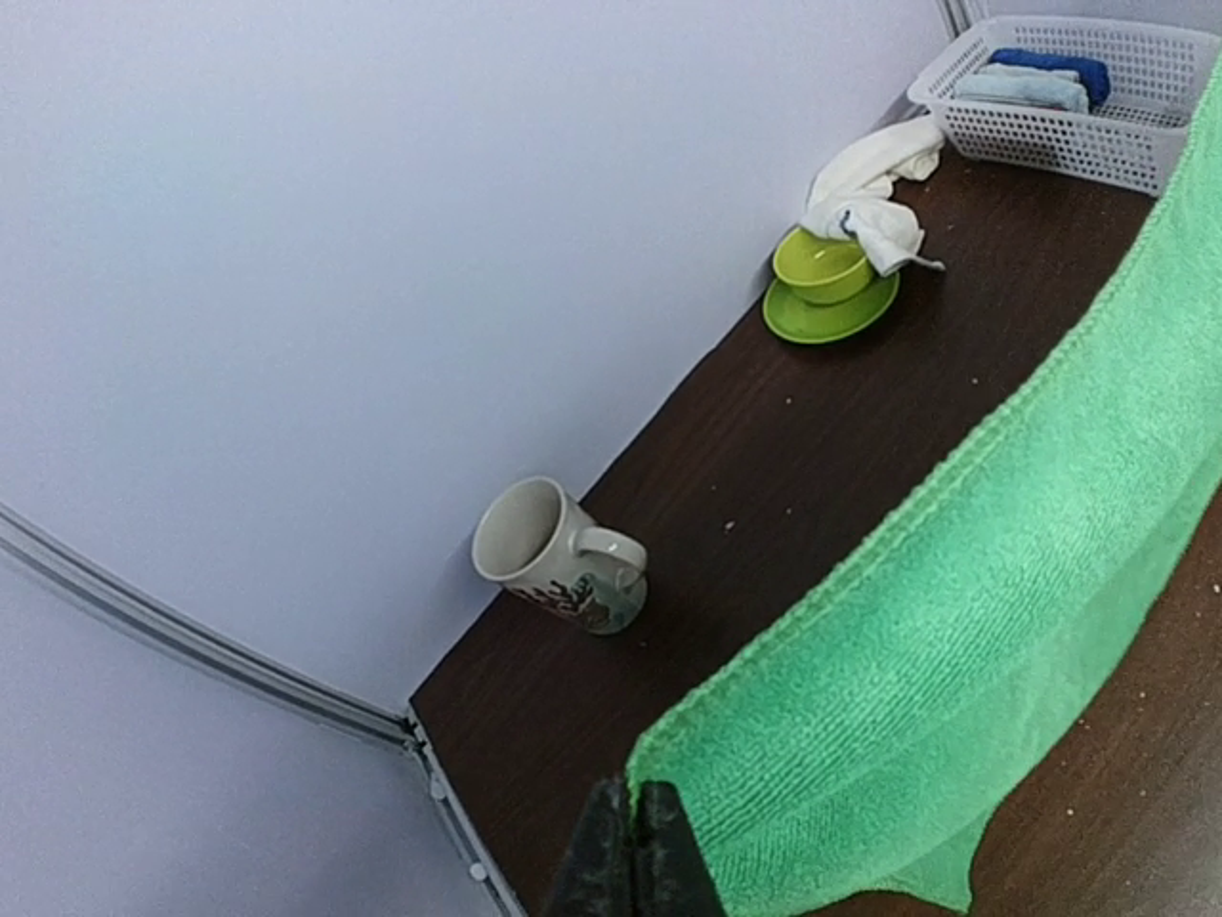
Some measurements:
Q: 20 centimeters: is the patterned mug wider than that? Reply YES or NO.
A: NO
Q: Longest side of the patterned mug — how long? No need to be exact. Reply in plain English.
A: Roughly 15 centimeters at its longest.
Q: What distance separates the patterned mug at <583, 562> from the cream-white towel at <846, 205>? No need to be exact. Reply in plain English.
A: 43 centimeters
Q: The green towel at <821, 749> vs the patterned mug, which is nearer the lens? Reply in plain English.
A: The green towel, I think.
